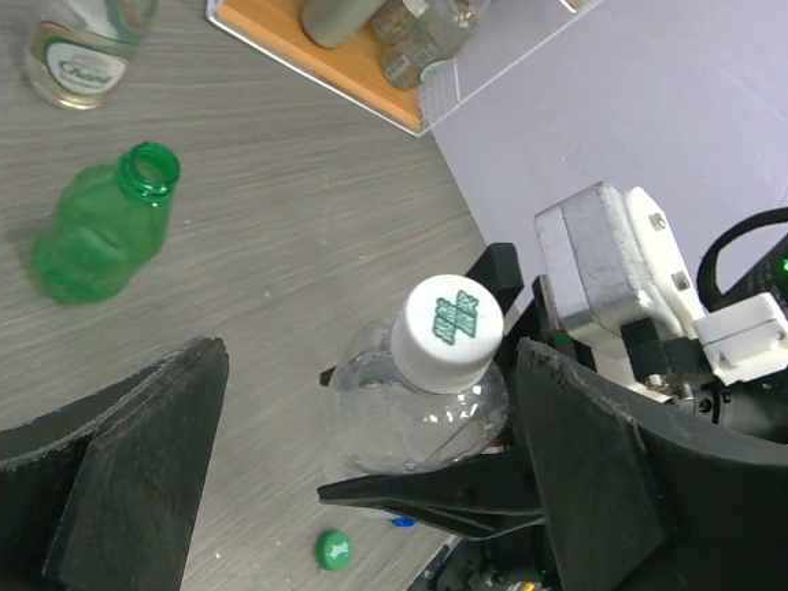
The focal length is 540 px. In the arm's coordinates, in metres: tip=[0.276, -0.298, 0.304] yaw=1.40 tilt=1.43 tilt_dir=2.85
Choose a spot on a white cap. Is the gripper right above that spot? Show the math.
White cap: pixel (446, 336)
Going straight down, the gripper lands at: (81, 486)
Offset right in the image ≈ 0.014 m
Offset up in the image ≈ 0.005 m
Image right, in the arm's axes = (cos(yaw), sin(yaw)) = (cos(1.40), sin(1.40)) = (0.170, 0.985)
Image up, in the arm's axes = (-sin(yaw), cos(yaw)) = (-0.985, 0.170)
Move = offset right × image right + offset up × image up = 0.014 × (0.170, 0.985) + 0.005 × (-0.985, 0.170) = (-0.003, 0.015) m
New position = tip + move = (0.276, -0.298) + (-0.003, 0.015) = (0.273, -0.283) m
Length of the move = √((-0.003)² + 0.015²) = 0.015 m
Lined up (within 0.02 m)? 0.015 < 0.02, so yes
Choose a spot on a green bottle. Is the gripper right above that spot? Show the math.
Green bottle: pixel (104, 231)
Going straight down, the gripper lands at: (81, 486)
Offset right in the image ≈ -0.046 m (measured in the arm's xy plane; from this camera angle, the point appears right of the landing spot)
Offset up in the image ≈ 0.115 m
Image right, in the arm's axes = (cos(yaw), sin(yaw)) = (cos(1.40), sin(1.40)) = (0.170, 0.985)
Image up, in the arm's axes = (-sin(yaw), cos(yaw)) = (-0.985, 0.170)
Move = offset right × image right + offset up × image up = -0.046 × (0.170, 0.985) + 0.115 × (-0.985, 0.170) = (-0.121, -0.026) m
New position = tip + move = (0.276, -0.298) + (-0.121, -0.026) = (0.155, -0.324) m
Length of the move = √((-0.121)² + (-0.026)²) = 0.124 m
Lined up (within 0.02 m)? 0.124 ≥ 0.02, so no
